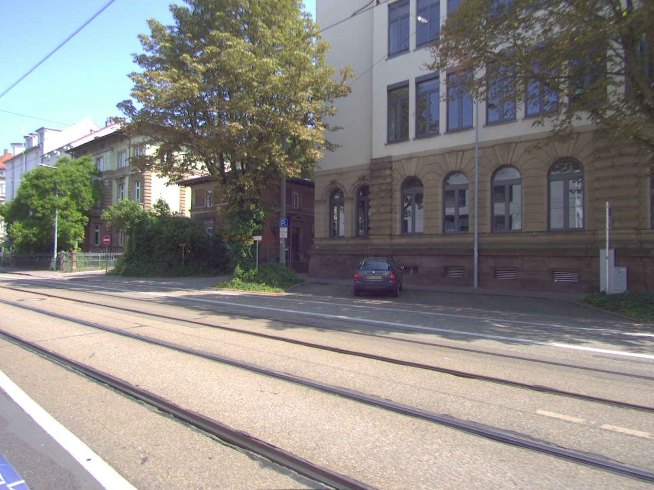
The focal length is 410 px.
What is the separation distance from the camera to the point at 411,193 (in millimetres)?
21183

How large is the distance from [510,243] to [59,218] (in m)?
34.8

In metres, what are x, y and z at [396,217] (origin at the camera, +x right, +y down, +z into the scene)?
(3.59, -1.39, 21.37)

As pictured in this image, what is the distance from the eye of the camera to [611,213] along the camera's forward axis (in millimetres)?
15821

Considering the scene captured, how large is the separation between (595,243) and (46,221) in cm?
3821

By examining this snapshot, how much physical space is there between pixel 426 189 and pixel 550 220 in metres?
5.51

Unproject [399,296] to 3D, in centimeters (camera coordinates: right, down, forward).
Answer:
(269, 185, 1531)

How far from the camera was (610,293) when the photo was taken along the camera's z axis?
1286cm

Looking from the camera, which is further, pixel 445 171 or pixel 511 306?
pixel 445 171

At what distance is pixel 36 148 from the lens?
52859 mm

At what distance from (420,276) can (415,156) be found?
582cm

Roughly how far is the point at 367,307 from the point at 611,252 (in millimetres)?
8499

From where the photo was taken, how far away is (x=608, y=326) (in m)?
9.05

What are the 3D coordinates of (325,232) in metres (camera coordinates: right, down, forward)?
(-0.09, -0.75, 25.11)

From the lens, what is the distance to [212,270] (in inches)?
1041

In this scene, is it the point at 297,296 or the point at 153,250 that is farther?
the point at 153,250

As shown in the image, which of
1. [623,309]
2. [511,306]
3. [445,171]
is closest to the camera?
[623,309]

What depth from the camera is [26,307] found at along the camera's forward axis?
1007 centimetres

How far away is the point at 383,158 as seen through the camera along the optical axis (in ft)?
71.1

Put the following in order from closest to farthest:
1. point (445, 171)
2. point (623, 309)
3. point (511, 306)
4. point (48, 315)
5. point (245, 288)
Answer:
point (48, 315) → point (623, 309) → point (511, 306) → point (245, 288) → point (445, 171)

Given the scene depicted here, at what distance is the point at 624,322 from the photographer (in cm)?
974

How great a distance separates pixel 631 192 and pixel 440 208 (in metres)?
7.27

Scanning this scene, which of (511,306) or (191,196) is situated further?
(191,196)
